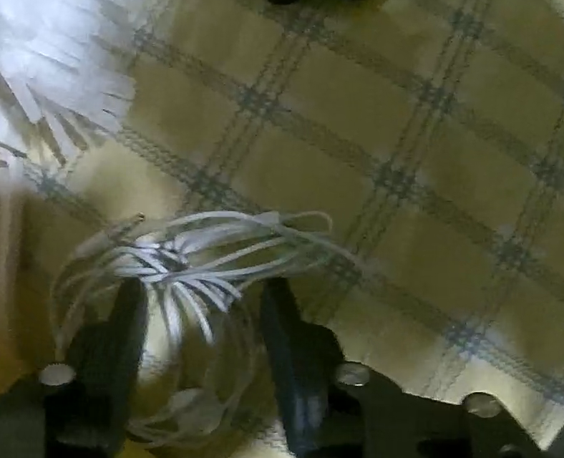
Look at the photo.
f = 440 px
z offset the spot at pixel (0, 288) from the spot at pixel (416, 418) = 56 mm.
the spot at pixel (514, 29) camera range = 122 mm.
the spot at pixel (437, 202) z-depth = 126 mm.
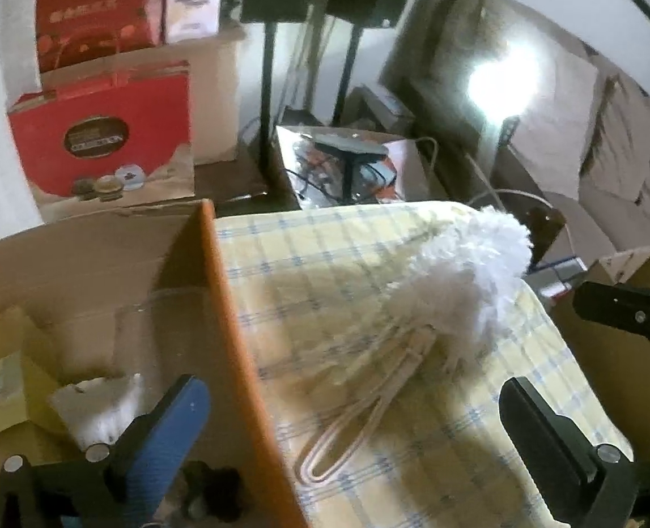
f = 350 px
the spot at pixel (551, 446) camera range = 63 mm.
the spot at pixel (244, 61) z-depth = 815 mm.
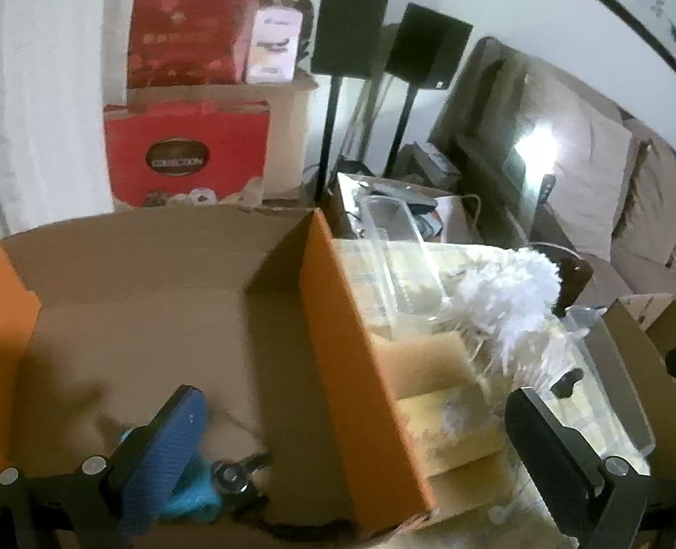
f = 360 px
the spot at pixel (119, 399) camera range = 225 mm.
the spot at pixel (414, 176) z-depth = 1103 mm.
